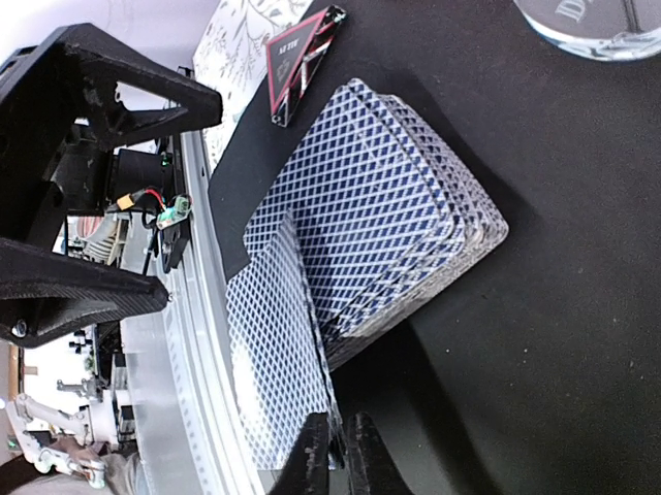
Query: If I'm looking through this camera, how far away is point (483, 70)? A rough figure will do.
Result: 93 mm.
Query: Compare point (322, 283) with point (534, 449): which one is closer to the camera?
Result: Point (534, 449).
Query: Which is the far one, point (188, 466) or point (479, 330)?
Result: Point (188, 466).
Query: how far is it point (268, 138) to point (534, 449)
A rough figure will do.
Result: 190 mm.
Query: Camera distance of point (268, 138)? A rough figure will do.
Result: 193 mm.
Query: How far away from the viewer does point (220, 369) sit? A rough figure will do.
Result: 222 mm.
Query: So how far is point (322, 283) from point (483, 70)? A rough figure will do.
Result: 84 mm.
